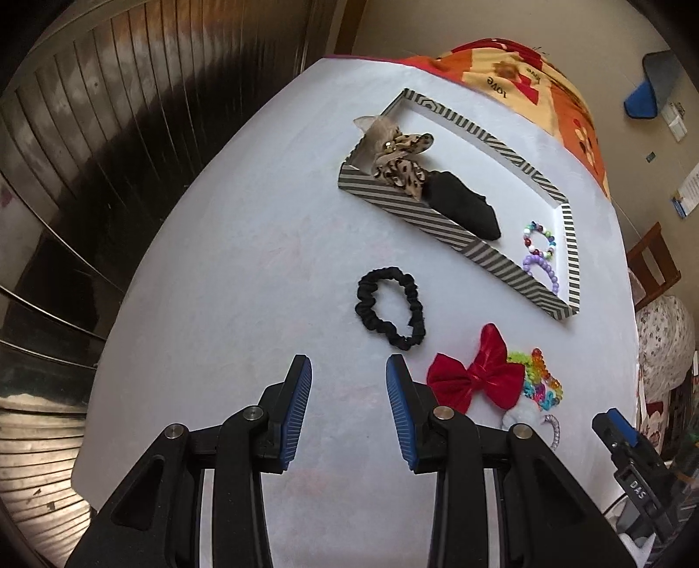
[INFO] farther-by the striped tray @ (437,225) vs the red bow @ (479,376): 1.7 in
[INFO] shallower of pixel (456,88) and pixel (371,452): pixel (371,452)
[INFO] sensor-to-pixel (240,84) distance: 13.2 in
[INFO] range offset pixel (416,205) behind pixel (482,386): 1.3 in
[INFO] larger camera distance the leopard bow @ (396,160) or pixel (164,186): pixel (164,186)
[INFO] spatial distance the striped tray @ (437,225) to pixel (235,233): 7.5 in
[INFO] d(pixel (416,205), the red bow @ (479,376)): 6.5 in
